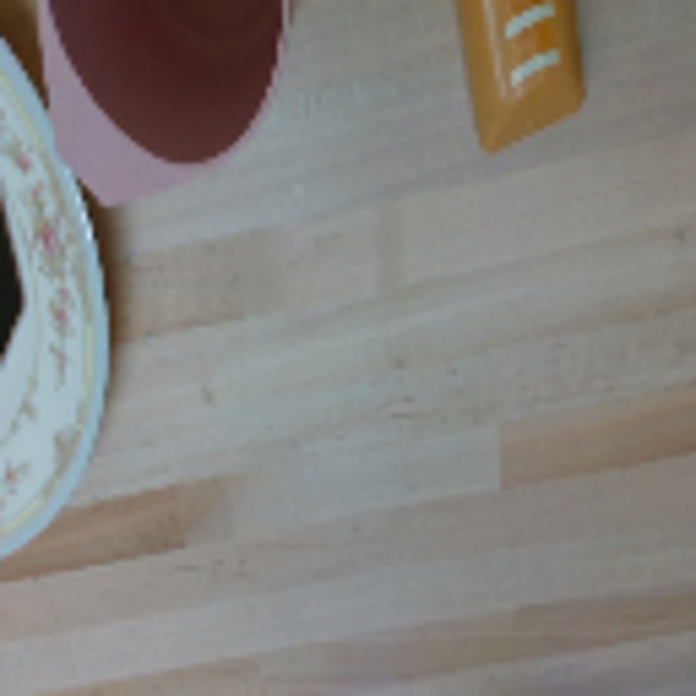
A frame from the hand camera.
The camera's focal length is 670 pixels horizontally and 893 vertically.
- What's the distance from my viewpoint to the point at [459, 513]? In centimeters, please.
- The depth is 40.5cm.
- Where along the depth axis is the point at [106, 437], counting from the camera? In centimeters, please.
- Roughly 38.7cm.
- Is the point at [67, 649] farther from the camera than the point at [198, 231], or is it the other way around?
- The point at [67, 649] is the more distant one.
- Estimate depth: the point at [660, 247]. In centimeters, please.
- It's roughly 34.5cm from the lens.
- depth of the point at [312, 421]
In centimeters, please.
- Somewhere near 38.2cm.
